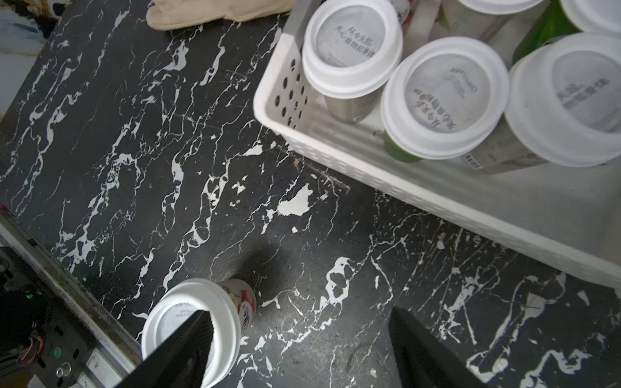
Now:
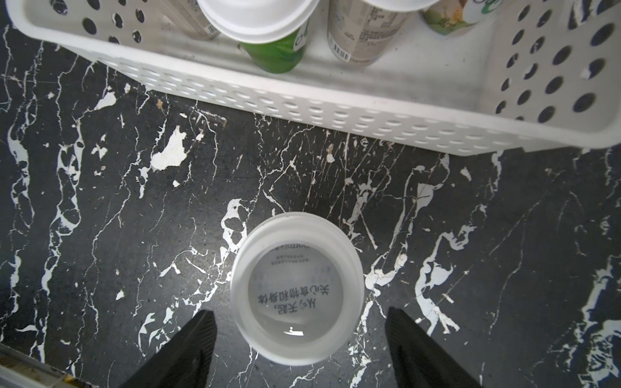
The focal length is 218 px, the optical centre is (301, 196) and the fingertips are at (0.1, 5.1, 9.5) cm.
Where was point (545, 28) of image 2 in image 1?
out of view
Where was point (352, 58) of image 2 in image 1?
[483, 169]
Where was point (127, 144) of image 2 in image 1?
[262, 187]
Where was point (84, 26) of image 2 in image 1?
[282, 113]
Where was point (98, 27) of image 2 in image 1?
[286, 112]
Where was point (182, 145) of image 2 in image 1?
[307, 200]
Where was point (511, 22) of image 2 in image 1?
out of view
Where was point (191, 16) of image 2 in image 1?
[351, 111]
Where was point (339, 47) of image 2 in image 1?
[474, 159]
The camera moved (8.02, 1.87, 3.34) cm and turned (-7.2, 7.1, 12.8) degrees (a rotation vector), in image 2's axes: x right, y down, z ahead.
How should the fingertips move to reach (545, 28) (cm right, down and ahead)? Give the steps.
Match in image 1: out of view, so can't triangulate
Depth by eye: about 13.0 cm
Right of the camera: about 14.6 cm
Down from the camera: about -9.4 cm
Offset = (right, down, depth) - fingertips = (14.6, -9.4, 13.0) - (0.1, 5.1, 9.5) = (14.5, -14.5, 3.5) cm
Between the fingers? no
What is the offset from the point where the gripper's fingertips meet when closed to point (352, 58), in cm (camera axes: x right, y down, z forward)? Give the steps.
Match in image 1: (483, 169)
Lens distortion: small
With the camera's turn undone = (483, 169) rotated by (7.2, -7.1, -12.8) degrees = (434, 109)
Disparity in x = 434 - 352 = 82 px
Pixels from centre = 434 - 301 = 133 px
Depth = (focal length * move right - pixels from centre * move ahead) / disparity = (218 * 8.02 - 133 * 3.34) / 82 = (1748.36 - 444.22) / 82 = 1304.14 / 82 = 15.9 cm
Right of the camera: about 3.8 cm
Down from the camera: about -9.4 cm
Offset = (right, down, depth) - fingertips = (3.8, -9.4, 15.9) - (0.1, 5.1, 9.5) = (3.7, -14.5, 6.4) cm
Between the fingers? no
